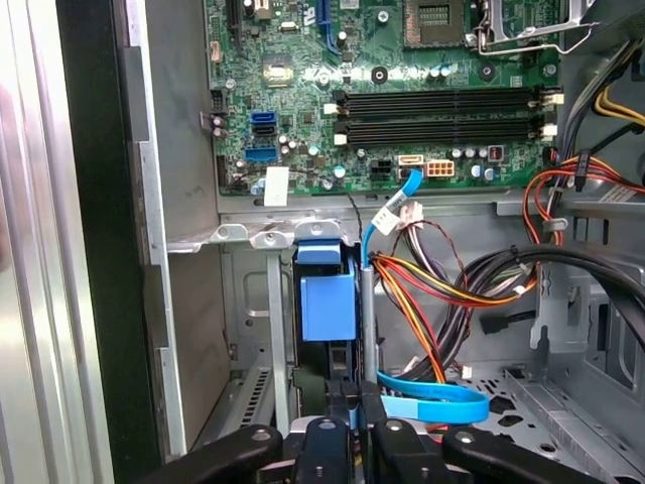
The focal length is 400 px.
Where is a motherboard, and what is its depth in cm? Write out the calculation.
Pixel: (350, 93)
Opposite edges: (213, 98), (558, 92)
Size in the image = √((558 − 213)² + (98 − 92)²) = 345 px
Physical size ≈ 23.5 cm
Depth = focal length × physical size / size in the image = 400 × 23.5 / 345 = 27.2 cm
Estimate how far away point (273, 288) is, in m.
0.16
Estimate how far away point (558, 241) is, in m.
0.27
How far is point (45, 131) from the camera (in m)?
0.31
